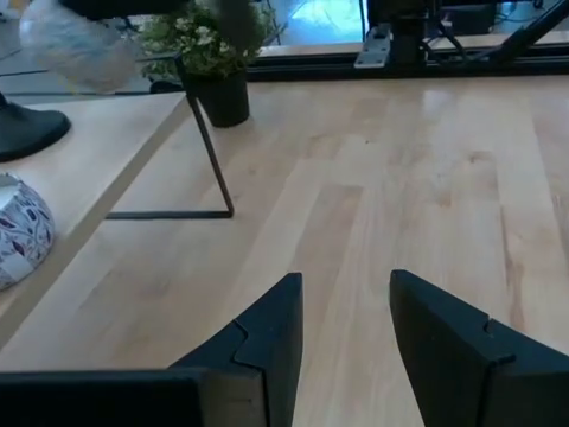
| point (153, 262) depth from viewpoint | 0.405m. |
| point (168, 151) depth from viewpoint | 0.577m. |
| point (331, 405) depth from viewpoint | 0.262m. |
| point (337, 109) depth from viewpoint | 0.581m. |
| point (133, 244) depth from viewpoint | 0.432m. |
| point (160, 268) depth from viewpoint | 0.395m. |
